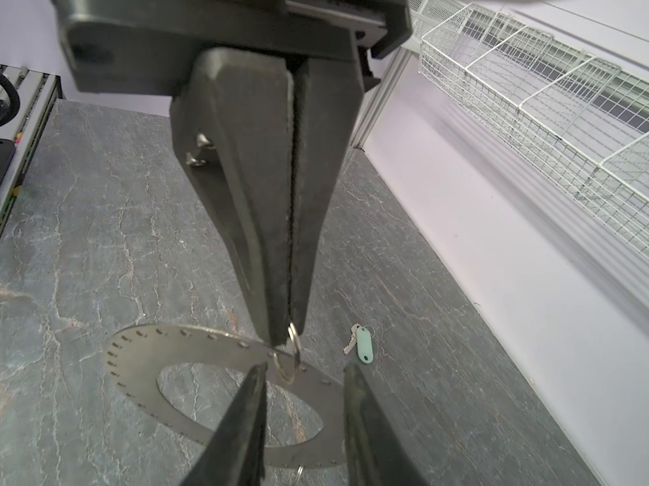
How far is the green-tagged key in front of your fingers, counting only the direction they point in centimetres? 25.4 cm or so.
